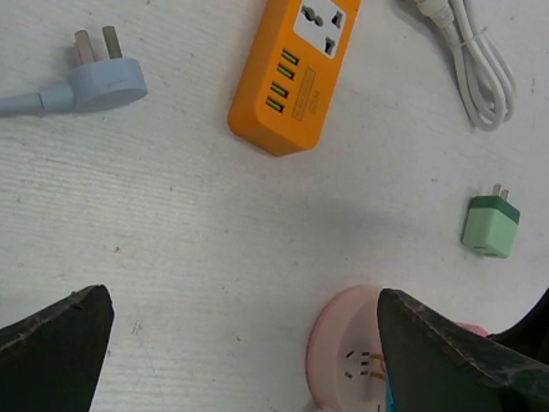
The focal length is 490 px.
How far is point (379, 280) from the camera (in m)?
0.375
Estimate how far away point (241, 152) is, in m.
0.306
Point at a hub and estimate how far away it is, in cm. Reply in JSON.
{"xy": [351, 352], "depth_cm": 32.1}
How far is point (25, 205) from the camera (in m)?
0.241
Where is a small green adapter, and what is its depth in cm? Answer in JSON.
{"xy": [490, 226], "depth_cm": 41.0}
